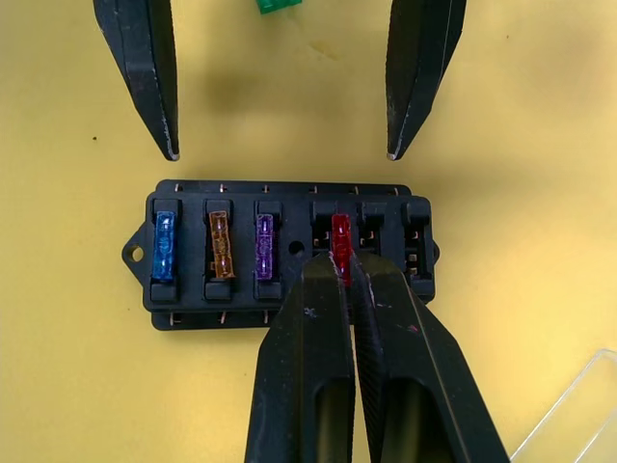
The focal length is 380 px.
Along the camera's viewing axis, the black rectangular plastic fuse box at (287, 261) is 11.6 cm out.
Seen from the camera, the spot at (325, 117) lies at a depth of 15.6 cm.
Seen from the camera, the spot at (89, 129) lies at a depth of 13.8 cm.
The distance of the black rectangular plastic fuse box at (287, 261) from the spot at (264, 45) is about 9.4 cm.
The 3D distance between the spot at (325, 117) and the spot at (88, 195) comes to 9.5 cm.
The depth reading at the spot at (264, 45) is 15.5 cm.
